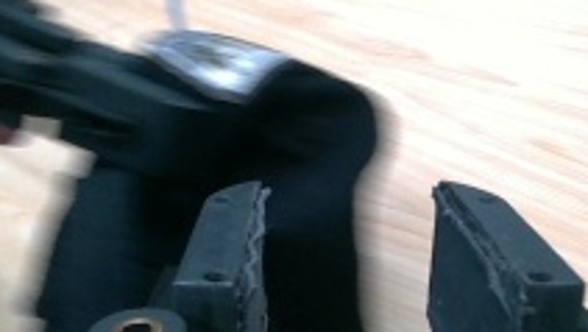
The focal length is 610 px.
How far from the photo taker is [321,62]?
0.459 meters

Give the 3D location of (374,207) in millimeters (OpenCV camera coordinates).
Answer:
(44, 23, 330)

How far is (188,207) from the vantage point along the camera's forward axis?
18.2 centimetres

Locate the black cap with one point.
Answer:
(294,221)

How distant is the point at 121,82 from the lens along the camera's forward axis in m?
0.161

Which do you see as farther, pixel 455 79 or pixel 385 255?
pixel 455 79

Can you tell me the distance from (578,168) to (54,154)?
32.4cm

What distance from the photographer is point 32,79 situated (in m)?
0.155

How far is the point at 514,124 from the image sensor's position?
37.6cm

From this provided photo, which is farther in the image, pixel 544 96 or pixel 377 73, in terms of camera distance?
pixel 377 73

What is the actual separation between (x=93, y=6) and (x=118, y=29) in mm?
69

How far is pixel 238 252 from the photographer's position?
0.262 ft

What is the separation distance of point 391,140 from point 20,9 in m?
0.237

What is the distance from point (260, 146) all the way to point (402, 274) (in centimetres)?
14.3

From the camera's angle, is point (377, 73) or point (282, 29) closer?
point (377, 73)

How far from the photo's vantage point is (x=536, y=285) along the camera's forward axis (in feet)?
0.232

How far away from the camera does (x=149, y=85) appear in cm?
16.9

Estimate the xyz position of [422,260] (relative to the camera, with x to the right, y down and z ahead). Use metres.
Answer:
(0.063, 0.047, 0.297)
